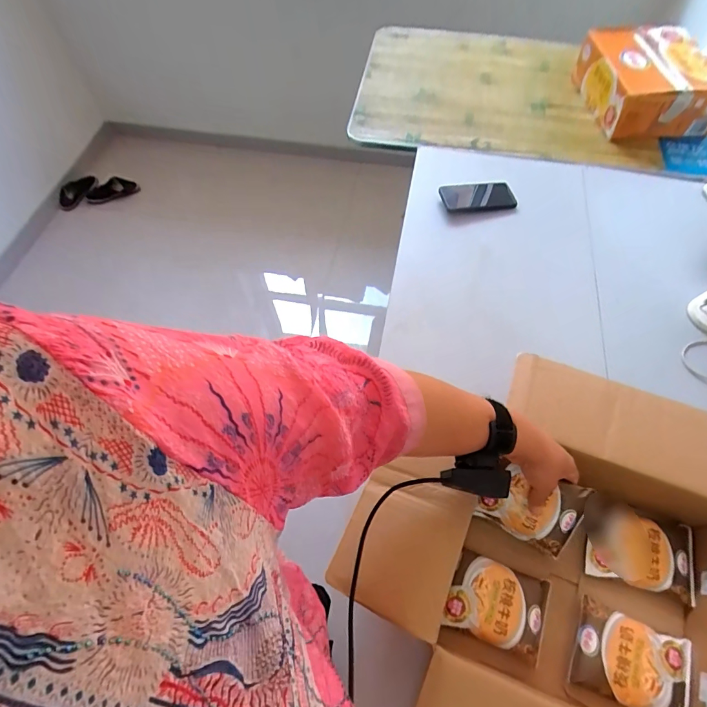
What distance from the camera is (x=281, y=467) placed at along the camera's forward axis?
0.756 feet

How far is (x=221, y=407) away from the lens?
19.2 centimetres

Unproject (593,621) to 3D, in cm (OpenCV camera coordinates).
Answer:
(29.8, 33.4, 45.0)

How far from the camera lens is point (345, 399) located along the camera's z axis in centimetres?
29.1

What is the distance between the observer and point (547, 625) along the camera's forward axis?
45.5cm

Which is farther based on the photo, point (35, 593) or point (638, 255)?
point (638, 255)

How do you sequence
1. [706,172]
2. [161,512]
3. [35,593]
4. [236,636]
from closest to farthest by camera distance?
[35,593]
[161,512]
[236,636]
[706,172]

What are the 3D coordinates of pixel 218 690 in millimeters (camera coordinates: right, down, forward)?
(-58, 147, 164)

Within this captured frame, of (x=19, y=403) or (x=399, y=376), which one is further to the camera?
(x=399, y=376)

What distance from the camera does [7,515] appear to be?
4.95 inches

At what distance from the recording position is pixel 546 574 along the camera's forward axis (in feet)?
1.67

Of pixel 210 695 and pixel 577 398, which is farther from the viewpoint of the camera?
pixel 577 398

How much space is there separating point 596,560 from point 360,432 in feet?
1.37

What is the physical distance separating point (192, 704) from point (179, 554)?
6.0 cm

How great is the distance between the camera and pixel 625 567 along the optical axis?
1.574ft

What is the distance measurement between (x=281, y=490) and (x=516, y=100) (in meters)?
1.26

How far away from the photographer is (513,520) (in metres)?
0.49

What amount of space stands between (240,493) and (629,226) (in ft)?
3.20

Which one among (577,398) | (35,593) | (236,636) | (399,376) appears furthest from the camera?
(577,398)

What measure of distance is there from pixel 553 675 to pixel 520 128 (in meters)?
1.11

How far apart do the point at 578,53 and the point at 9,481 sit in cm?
143.3

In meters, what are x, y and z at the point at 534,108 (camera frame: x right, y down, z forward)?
(0.462, -0.613, 1.041)

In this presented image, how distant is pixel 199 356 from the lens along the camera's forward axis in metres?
0.20
